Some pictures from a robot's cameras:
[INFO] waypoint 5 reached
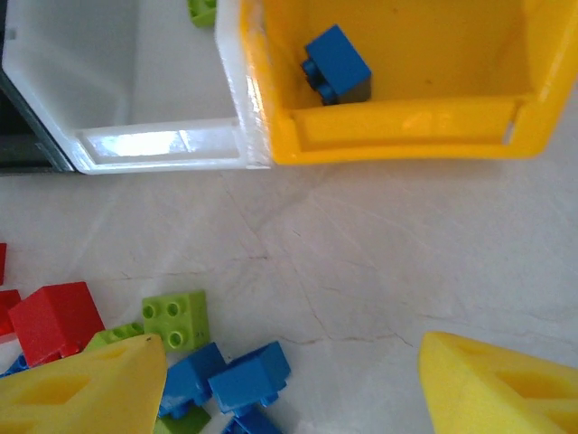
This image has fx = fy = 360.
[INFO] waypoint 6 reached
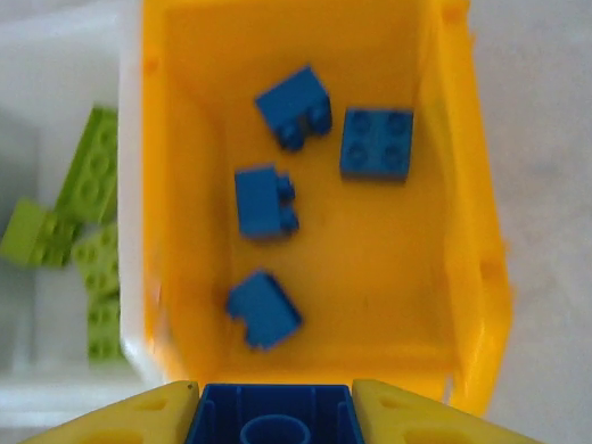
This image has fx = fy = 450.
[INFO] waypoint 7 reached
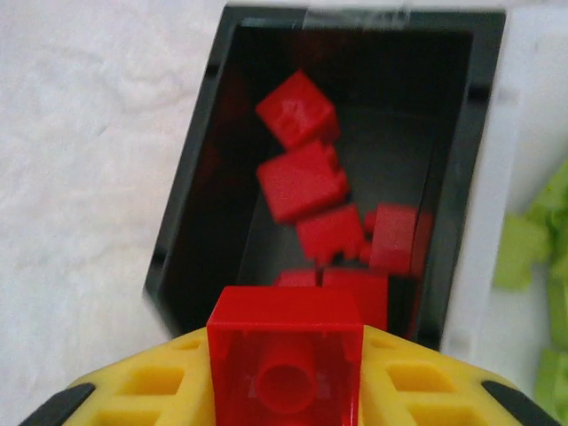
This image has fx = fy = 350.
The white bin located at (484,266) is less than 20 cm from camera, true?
yes
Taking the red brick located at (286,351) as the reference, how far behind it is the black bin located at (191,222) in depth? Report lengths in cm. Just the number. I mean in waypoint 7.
9.6
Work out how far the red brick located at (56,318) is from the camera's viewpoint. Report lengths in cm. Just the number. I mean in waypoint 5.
20.8
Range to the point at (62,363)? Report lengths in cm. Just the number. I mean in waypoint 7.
25.4
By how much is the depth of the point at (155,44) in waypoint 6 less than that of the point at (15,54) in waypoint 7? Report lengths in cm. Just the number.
14.4
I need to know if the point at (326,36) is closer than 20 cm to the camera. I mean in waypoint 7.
yes
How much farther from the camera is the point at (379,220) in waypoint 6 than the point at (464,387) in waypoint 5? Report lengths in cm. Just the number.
15.3
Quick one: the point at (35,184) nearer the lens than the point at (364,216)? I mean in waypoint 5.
no
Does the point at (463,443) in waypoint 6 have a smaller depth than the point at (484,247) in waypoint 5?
yes
